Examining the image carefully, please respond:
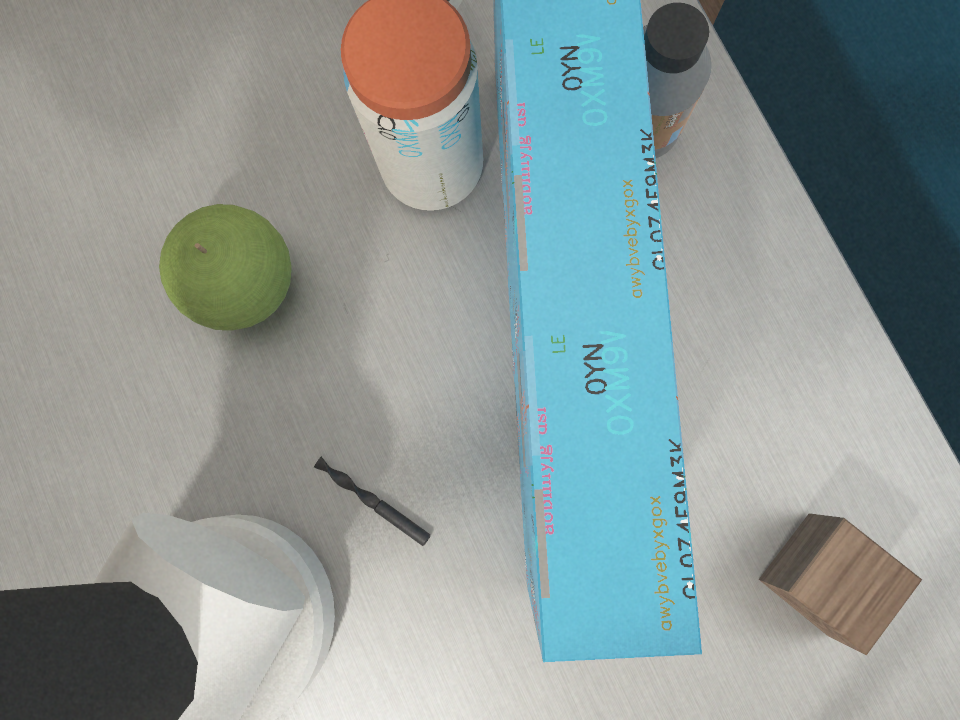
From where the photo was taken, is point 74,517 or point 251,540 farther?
point 74,517

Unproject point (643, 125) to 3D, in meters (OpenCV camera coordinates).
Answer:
(0.060, -0.086, 0.279)

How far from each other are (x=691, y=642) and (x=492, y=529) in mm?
194

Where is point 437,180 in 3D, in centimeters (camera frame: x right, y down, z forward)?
(-2.3, -9.7, 41.4)

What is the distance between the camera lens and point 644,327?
0.878ft

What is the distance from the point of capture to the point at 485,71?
0.477 m

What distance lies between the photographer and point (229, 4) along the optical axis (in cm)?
48.9

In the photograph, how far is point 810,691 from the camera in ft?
1.369

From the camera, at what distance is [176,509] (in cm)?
44.2

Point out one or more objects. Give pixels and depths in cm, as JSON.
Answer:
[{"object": "jar", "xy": [416, 98], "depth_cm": 33.5}]

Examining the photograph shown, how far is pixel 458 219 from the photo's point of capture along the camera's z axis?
0.463 metres

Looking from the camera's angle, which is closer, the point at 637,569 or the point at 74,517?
the point at 637,569

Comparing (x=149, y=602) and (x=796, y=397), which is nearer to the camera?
(x=149, y=602)

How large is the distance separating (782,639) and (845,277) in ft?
0.691

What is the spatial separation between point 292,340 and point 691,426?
0.239m

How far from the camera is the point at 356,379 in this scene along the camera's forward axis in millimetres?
451

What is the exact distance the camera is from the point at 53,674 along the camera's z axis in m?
0.233

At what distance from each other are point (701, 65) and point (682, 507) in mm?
242
